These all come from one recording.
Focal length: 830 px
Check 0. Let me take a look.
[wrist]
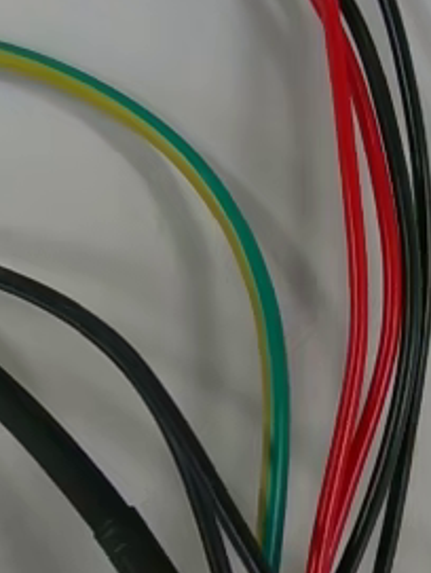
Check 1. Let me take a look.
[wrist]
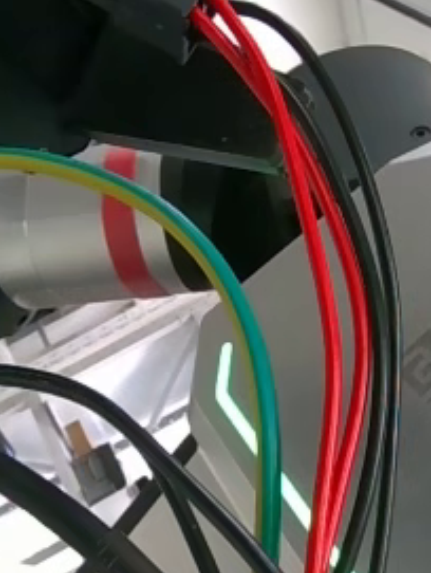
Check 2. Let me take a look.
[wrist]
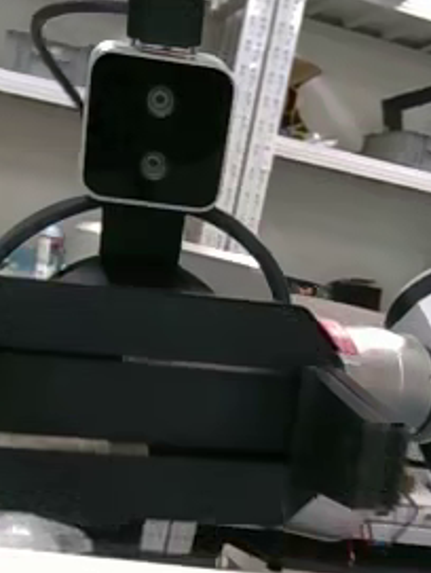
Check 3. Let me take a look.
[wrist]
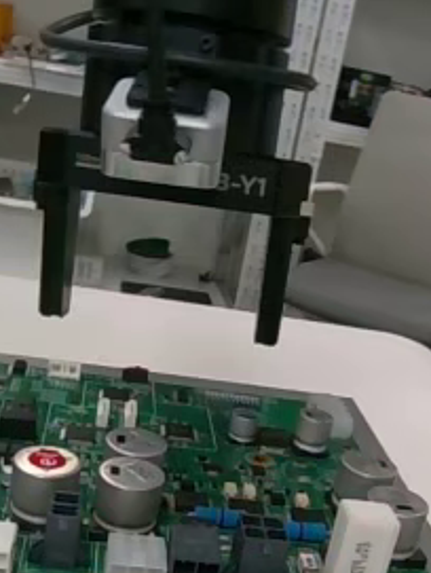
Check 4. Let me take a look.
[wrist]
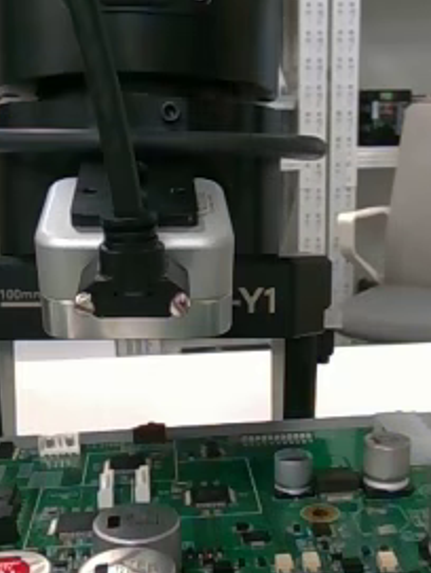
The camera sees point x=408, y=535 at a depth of 18.6 cm.
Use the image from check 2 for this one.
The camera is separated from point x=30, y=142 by 273.0 cm.
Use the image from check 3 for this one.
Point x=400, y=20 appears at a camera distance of 291.9 cm.
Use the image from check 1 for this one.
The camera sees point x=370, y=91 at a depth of 36.7 cm.
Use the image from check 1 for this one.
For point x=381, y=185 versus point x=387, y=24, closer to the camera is point x=381, y=185.
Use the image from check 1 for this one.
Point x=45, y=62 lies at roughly 20.9 cm from the camera.
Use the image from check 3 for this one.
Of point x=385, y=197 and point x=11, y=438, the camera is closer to point x=11, y=438.
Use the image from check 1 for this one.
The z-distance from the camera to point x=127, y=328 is 329.2 cm.
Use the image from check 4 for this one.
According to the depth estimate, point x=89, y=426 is 66.6 cm from the camera.
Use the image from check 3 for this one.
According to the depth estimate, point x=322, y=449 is 29.0 cm from the camera.
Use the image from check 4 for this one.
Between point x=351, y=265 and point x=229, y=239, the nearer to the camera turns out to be point x=229, y=239.
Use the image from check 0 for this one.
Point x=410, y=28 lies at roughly 12.7 cm from the camera.
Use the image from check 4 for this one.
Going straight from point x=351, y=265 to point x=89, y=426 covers 174.8 cm.
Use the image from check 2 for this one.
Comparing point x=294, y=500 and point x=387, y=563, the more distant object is point x=387, y=563.
